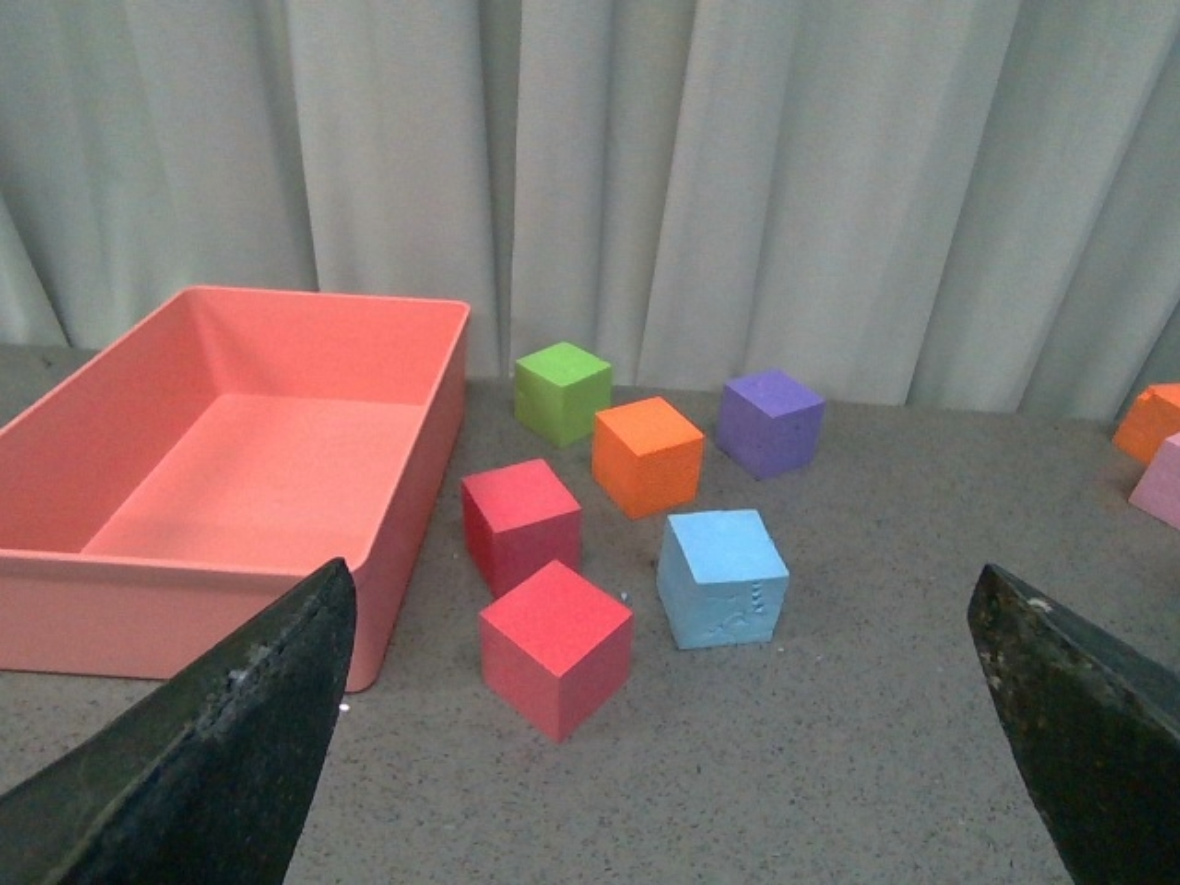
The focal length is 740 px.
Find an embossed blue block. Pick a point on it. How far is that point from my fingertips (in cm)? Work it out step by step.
Where the fingertips would meet: pixel (663, 587), depth ≈ 10.2 cm
Embossed blue block: pixel (723, 576), depth ≈ 42.2 cm
Forward = object depth − fingertip depth = 42.2 − 10.2 = 32.0 cm
Right of the fingertips ≈ 6.7 cm
Down from the fingertips ≈ 5.2 cm
Total distance = √(forward² + right² + down²) = √(32.0² + 6.7² + 5.2²) = 33.1 cm
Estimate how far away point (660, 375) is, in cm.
71.7
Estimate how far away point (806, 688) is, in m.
0.430
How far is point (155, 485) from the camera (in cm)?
55.3
